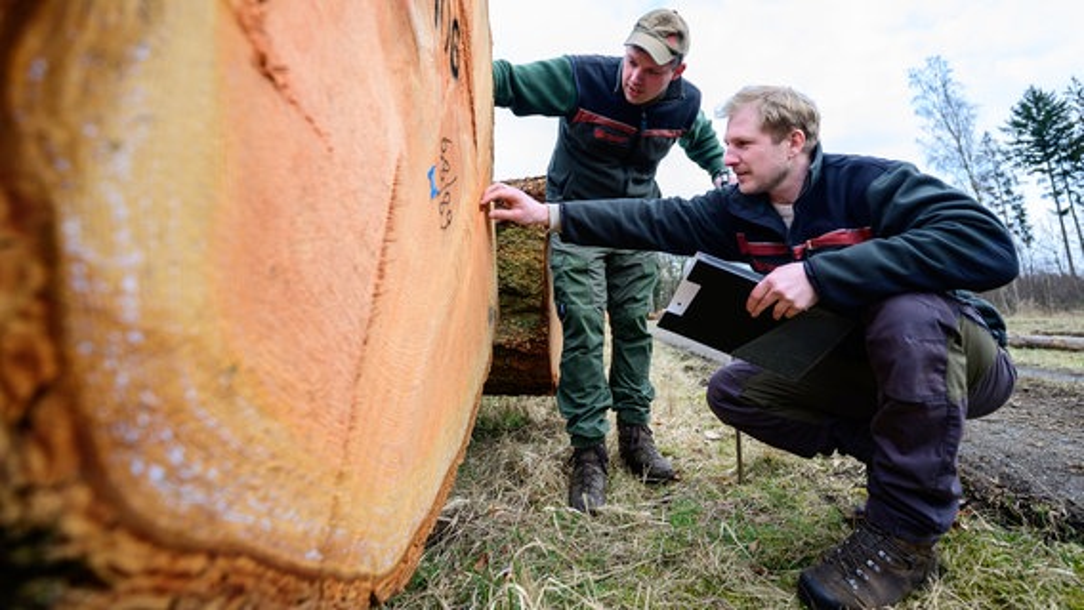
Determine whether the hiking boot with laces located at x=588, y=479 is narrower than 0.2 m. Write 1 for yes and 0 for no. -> 1
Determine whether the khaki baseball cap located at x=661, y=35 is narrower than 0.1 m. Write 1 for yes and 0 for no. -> 0
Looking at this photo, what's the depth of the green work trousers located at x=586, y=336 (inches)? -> ~103.7 in.
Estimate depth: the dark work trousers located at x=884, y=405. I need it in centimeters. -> ~188.9 cm.
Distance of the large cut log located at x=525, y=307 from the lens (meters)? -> ~2.599 m.
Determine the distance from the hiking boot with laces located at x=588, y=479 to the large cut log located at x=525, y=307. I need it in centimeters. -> ~62.1 cm.
